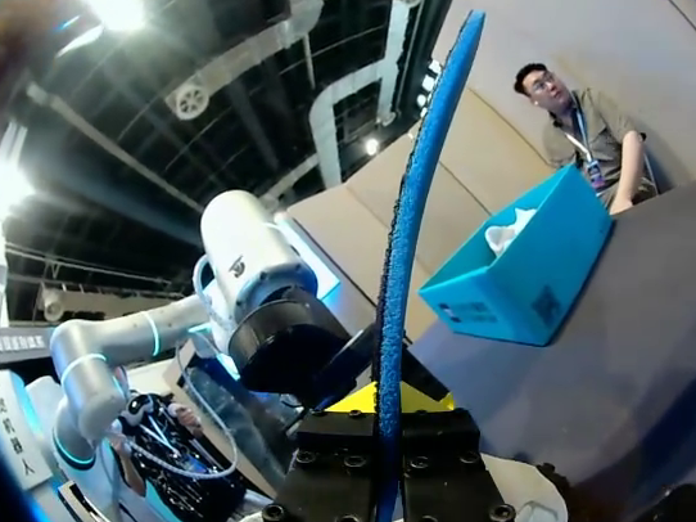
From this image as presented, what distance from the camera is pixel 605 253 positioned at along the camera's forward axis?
0.938ft

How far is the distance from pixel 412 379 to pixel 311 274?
140 millimetres

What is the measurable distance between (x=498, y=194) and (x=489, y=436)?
2443mm

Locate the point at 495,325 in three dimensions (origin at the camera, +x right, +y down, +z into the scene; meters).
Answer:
(0.235, 0.103, 0.380)

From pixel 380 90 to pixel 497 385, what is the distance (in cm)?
603.3

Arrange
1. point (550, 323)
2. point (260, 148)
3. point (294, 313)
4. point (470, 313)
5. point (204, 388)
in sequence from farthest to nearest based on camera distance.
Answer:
point (260, 148)
point (204, 388)
point (470, 313)
point (550, 323)
point (294, 313)

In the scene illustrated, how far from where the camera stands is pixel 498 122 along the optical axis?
2080 mm

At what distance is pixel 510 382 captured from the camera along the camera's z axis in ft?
0.94

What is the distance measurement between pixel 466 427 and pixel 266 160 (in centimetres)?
546.9

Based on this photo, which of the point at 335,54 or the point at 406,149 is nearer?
the point at 406,149

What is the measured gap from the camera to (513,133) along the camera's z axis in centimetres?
205.1

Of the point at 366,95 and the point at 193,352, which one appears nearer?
the point at 193,352

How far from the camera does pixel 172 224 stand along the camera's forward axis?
168.83 inches

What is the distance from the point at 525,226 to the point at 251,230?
1.121ft

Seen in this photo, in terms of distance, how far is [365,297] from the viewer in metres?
1.90

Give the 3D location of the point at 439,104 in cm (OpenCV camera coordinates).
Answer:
(2.4, -4.6, 6.5)

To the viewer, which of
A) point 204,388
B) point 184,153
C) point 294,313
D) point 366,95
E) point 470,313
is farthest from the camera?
point 366,95

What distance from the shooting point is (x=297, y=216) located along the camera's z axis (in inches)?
79.30

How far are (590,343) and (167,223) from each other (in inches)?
215.19

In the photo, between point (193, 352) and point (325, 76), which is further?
point (325, 76)

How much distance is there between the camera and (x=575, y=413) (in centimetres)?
15.3

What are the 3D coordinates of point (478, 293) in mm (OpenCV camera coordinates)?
(189, 46, 360)

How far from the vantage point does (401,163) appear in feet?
7.77
